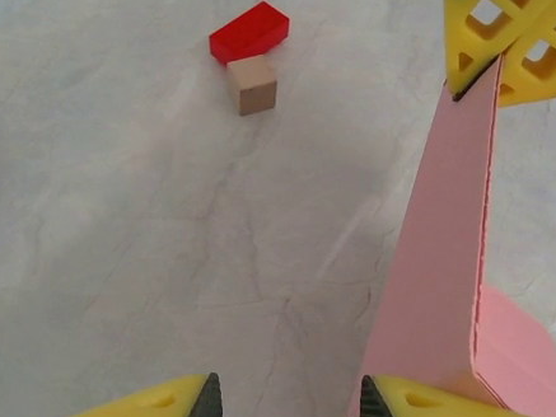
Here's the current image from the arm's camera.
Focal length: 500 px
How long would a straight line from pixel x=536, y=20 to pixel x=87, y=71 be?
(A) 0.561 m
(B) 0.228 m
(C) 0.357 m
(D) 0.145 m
(C)
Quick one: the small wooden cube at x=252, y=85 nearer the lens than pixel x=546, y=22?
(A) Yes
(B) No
(B)
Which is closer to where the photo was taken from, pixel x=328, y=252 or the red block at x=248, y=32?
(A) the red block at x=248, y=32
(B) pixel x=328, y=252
(B)
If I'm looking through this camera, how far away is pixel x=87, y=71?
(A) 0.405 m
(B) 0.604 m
(A)
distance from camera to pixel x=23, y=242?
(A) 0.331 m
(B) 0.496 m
(A)
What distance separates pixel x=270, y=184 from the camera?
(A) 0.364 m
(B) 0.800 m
(A)
